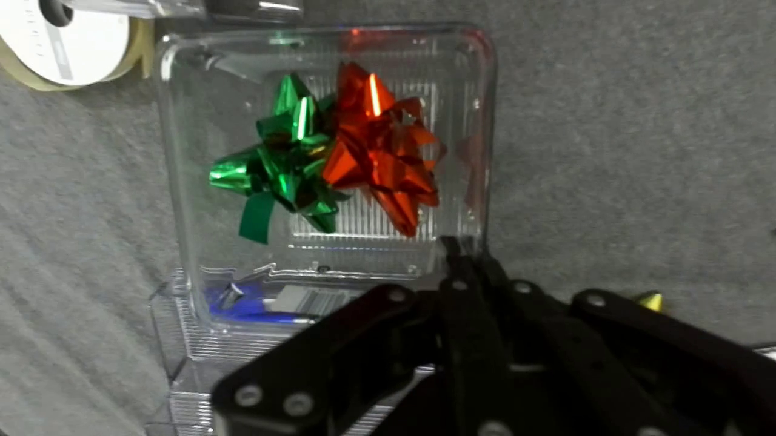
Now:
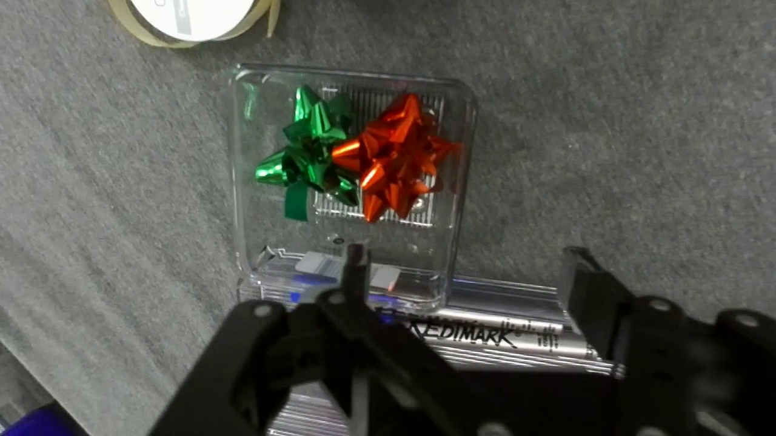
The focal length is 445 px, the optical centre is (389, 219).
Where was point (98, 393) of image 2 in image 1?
[38, 416]
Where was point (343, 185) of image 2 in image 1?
moved
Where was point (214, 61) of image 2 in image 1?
[103, 100]
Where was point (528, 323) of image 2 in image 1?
hidden
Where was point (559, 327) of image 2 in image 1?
hidden
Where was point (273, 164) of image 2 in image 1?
moved
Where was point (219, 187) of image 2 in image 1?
[125, 213]
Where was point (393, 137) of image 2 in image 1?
moved
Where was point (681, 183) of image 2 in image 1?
[515, 180]
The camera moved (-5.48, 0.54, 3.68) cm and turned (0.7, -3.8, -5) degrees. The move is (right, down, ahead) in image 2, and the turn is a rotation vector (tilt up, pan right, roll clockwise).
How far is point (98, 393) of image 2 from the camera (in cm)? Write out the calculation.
In image 1: (38, 416)
Lens distortion: small
With the camera's turn undone = (38, 416) rotated by (-0.7, 3.8, 5) degrees = (67, 384)
Shift in x = 67 - 98 = -31 px
Pixels from centre = 67 - 389 = -322 px
Depth = (focal length × move right - pixels from centre × move ahead) / shift = (445 × (-5.48) - (-322) × 3.68) / (-31) = (-2438.6 - (-1184.96)) / (-31) = -1253.64 / (-31) = 40.4 cm
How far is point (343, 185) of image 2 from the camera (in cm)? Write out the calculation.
In image 1: it moved, so can't triangulate
Depth by eye ≈ 24.4 cm
